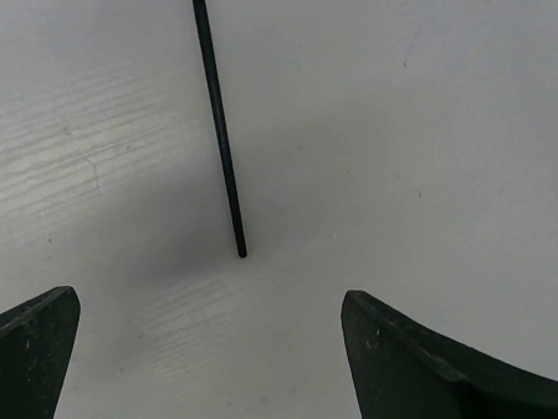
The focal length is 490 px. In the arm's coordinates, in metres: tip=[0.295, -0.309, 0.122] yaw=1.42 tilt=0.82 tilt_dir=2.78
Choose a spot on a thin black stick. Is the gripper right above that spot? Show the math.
Thin black stick: at (200, 10)
Spot straight below the gripper: (175, 261)
Gap right in the image ≈ 0.012 m
Gap up in the image ≈ 0.120 m
Image right, in the arm's axes = (cos(yaw), sin(yaw)) = (cos(1.42), sin(1.42)) = (0.150, 0.989)
Image up, in the arm's axes = (-sin(yaw), cos(yaw)) = (-0.989, 0.150)
Move = gap right × image right + gap up × image up = 0.012 × (0.150, 0.989) + 0.120 × (-0.989, 0.150) = (-0.117, 0.030) m
Goal = tip + move = (0.295, -0.309) + (-0.117, 0.030) = (0.178, -0.279) m
Length of the move = √((-0.117)² + 0.030²) = 0.121 m
Lined up (within 0.02 m)? 0.121 ≥ 0.02, so no
